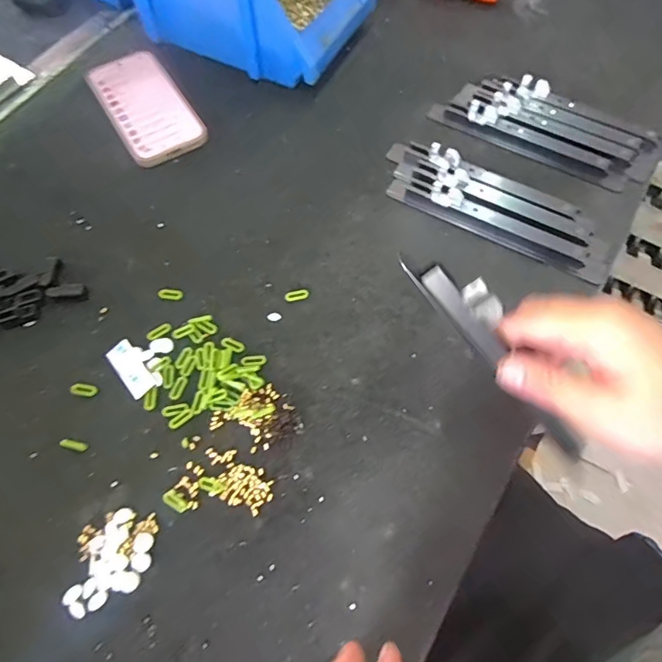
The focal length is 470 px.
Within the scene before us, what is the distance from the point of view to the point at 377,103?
522mm

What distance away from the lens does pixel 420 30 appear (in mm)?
565

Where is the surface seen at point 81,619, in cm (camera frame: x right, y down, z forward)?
(-16.3, 18.9, 30.6)

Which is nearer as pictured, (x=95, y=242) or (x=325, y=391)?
(x=325, y=391)

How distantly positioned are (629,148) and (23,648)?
0.64 metres

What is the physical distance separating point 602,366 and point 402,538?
0.18 metres

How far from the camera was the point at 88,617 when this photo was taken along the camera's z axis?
12.08 inches

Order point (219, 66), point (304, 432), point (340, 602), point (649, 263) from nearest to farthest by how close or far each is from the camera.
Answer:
point (340, 602), point (304, 432), point (219, 66), point (649, 263)

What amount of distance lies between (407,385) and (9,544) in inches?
12.23

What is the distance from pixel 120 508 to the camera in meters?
0.34

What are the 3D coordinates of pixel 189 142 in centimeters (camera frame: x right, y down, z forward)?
(-14.5, -19.3, 48.0)

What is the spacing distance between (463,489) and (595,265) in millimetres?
231

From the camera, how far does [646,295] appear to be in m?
0.97

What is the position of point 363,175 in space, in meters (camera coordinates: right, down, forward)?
(0.033, -0.157, 0.472)

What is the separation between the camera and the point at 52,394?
37.3cm

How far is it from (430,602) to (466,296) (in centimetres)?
20.4

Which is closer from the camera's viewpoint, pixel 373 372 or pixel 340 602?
pixel 340 602

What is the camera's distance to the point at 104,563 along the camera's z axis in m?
0.32

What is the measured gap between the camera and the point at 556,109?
0.48 meters

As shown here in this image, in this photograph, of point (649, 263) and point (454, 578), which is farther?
point (649, 263)

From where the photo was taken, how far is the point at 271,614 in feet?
1.01

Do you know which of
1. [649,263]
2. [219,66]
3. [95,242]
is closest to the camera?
[95,242]

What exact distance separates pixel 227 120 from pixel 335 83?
13.1 cm
